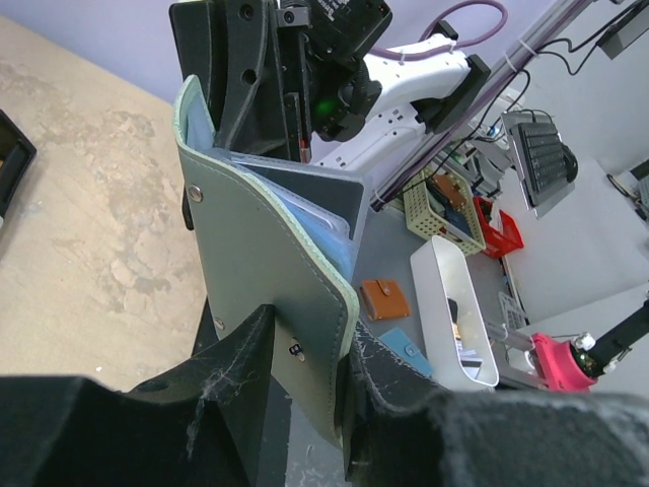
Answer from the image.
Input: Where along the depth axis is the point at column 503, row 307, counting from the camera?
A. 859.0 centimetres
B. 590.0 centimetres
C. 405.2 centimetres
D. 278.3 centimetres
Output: D
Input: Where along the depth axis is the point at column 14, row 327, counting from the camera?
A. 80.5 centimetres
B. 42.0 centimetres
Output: B
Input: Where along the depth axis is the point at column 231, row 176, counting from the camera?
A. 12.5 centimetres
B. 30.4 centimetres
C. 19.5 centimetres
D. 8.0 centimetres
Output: A
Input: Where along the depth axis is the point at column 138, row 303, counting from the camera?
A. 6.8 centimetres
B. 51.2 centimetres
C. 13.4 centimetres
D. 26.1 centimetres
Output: B
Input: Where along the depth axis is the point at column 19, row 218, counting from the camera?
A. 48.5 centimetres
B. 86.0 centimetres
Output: A
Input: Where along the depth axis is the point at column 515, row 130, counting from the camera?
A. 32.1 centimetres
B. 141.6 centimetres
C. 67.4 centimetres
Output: C
